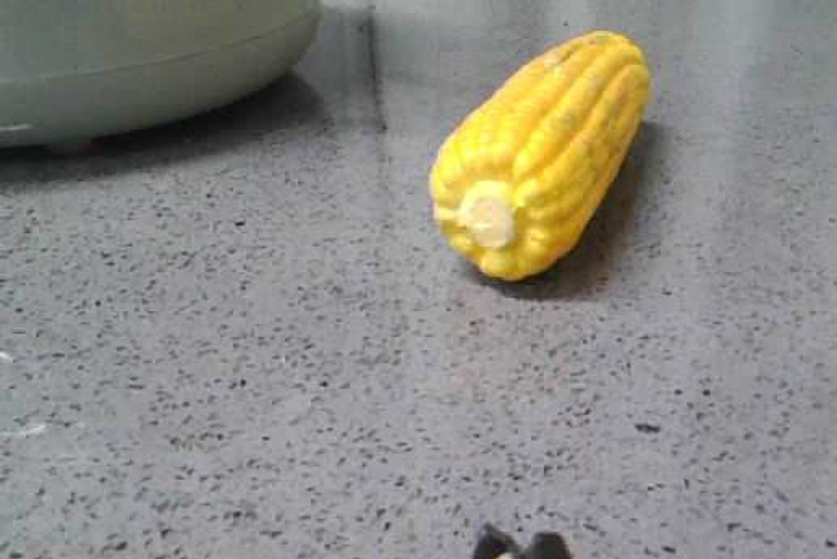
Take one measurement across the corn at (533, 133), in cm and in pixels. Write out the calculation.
True span ~ 4.8 cm
Endpoints: (494, 94), (600, 200)
Apparent span = sqrt((600 - 494)**2 + (200 - 94)**2) = 150 px
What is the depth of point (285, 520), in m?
0.171
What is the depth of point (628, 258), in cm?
26.7
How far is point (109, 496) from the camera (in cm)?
17.5
